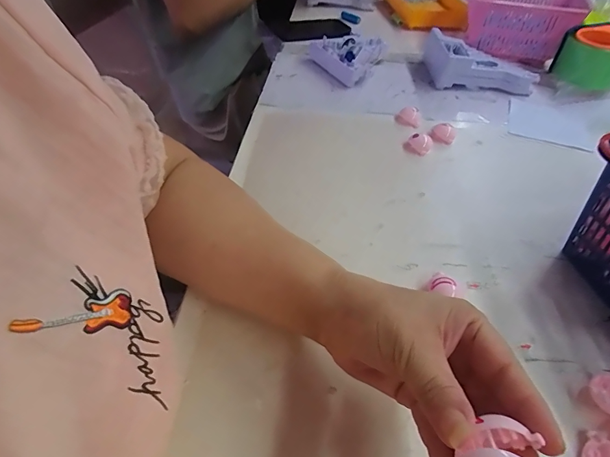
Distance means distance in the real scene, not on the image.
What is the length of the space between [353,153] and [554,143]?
0.288 metres

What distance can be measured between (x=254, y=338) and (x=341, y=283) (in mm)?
97

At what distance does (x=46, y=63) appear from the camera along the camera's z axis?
0.629 feet

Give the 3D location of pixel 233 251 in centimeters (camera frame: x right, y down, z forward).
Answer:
(-4.7, 1.6, 26.4)

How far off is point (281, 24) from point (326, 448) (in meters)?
1.108

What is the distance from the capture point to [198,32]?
768 mm

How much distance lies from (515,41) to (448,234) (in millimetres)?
568

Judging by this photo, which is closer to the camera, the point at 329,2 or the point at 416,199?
the point at 416,199

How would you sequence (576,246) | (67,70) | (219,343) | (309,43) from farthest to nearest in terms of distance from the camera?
1. (309,43)
2. (576,246)
3. (219,343)
4. (67,70)

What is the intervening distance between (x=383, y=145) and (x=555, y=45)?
1.553ft

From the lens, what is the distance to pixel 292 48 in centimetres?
72.8

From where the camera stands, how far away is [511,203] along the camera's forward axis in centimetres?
40.1

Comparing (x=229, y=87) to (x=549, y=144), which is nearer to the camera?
(x=549, y=144)

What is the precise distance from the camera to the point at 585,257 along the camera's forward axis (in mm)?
325

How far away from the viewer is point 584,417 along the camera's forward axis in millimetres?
235

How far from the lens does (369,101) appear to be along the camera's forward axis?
0.579 metres

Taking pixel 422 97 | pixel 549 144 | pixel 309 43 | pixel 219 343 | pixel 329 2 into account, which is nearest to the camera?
pixel 219 343

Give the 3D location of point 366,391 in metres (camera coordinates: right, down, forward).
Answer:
(0.043, 0.111, 0.251)

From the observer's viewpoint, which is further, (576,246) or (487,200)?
(487,200)

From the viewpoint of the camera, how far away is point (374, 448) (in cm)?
22.5

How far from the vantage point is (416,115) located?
0.528m

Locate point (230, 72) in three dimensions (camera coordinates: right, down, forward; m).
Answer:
(-0.172, -0.369, 0.961)

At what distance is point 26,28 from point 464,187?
38.8 cm
